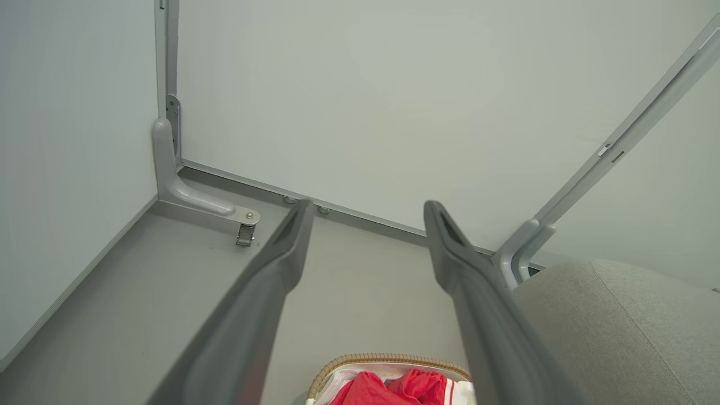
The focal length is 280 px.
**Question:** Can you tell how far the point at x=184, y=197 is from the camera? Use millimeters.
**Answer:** Somewhere near 560 mm.

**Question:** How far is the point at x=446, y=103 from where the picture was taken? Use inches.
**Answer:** Estimated at 23 in.

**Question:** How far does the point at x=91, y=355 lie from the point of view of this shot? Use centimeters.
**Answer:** Maybe 39 cm.

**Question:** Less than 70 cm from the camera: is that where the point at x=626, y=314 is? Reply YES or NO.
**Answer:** YES

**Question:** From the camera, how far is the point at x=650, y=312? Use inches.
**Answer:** The point at x=650, y=312 sits about 17 in away.

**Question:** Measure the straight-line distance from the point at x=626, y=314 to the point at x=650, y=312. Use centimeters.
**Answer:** The distance is about 4 cm.

